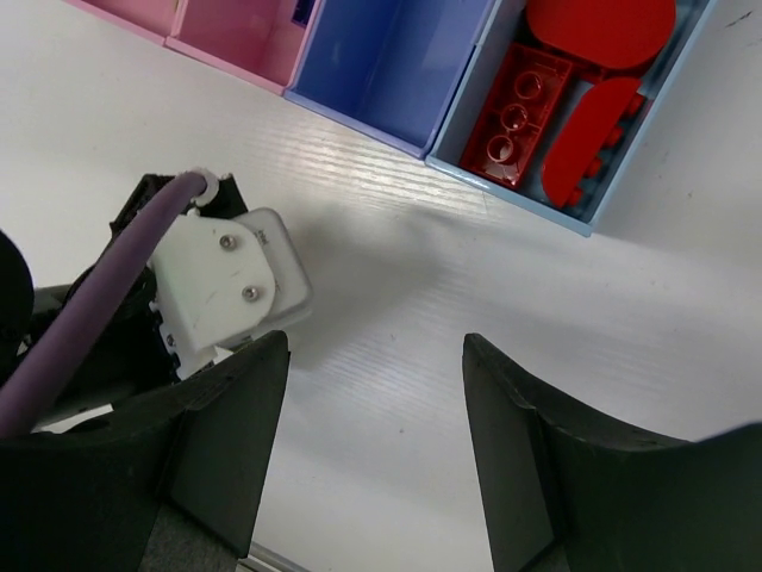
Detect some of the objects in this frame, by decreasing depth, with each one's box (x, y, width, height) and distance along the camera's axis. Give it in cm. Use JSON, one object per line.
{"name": "pink plastic bin", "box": [67, 0, 246, 94], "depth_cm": 28.4}
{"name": "blue plastic bin", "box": [286, 0, 209, 157], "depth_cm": 26.8}
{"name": "red toy brick", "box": [460, 44, 113, 145], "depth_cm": 23.2}
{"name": "red rounded plastic piece", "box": [542, 77, 100, 132], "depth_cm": 21.5}
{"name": "red rounded plastic piece", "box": [526, 0, 150, 72], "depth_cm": 20.0}
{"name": "light blue plastic bin", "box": [426, 0, 293, 236], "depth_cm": 19.7}

